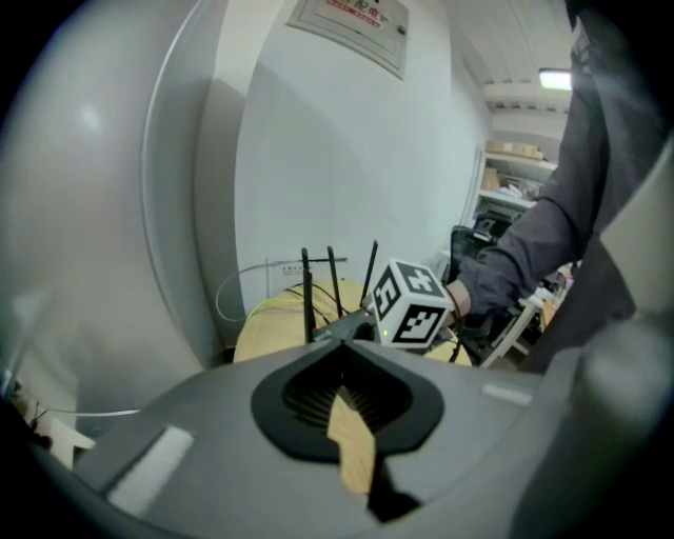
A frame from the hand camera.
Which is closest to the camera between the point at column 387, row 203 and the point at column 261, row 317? the point at column 261, row 317
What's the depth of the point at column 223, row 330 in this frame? 70.6 cm
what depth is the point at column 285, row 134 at 35.3 cm
